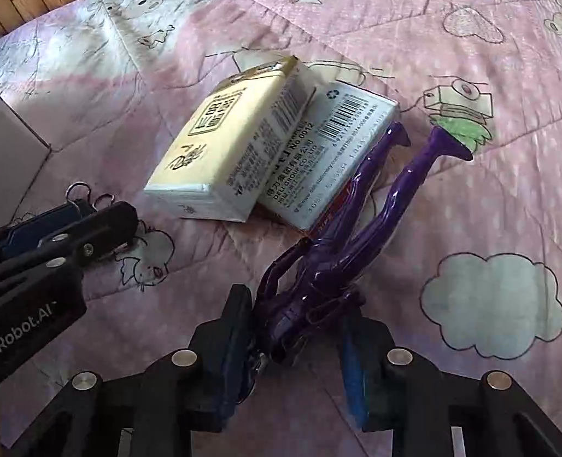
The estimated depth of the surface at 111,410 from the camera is 2.6 inches.
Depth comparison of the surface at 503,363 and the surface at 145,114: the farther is the surface at 145,114.
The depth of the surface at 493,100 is 5.7 inches.
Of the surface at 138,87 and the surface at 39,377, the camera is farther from the surface at 138,87.
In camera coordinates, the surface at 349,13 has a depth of 7.8 inches.
